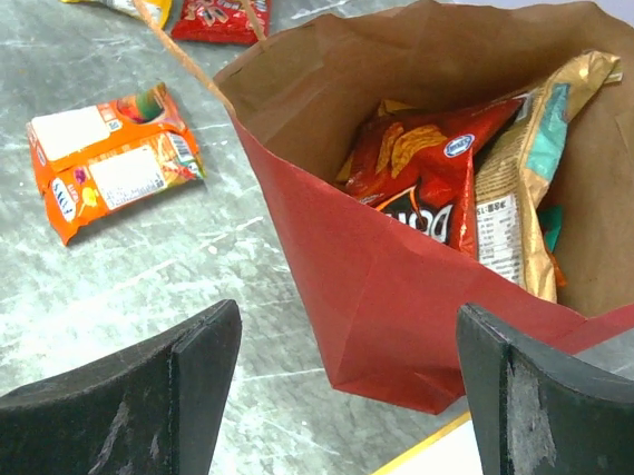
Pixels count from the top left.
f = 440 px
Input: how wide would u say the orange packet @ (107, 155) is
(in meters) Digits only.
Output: 0.158
